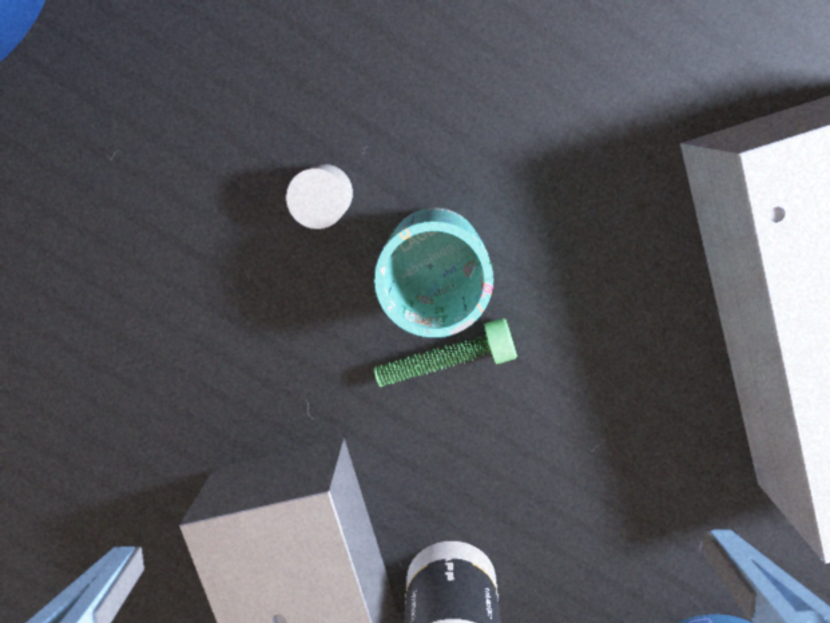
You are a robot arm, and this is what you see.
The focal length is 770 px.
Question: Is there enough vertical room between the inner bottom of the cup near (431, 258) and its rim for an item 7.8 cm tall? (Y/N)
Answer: N

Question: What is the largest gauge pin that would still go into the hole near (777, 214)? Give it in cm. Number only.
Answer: 0.6

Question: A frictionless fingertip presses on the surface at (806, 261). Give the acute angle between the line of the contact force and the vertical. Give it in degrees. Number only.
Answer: 0

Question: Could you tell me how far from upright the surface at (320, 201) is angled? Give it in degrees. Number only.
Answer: 90

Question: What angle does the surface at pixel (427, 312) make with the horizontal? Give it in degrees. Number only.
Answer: 88

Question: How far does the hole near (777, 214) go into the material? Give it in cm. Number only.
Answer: 0.3

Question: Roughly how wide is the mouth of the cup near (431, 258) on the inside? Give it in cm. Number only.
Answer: 3.9

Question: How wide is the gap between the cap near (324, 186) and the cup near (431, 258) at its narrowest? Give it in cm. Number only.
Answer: 2.2

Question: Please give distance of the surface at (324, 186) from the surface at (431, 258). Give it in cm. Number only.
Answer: 5.8

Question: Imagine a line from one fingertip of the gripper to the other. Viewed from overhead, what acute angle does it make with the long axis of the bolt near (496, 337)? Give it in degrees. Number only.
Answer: 16

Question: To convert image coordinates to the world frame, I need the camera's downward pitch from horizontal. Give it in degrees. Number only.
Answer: 75

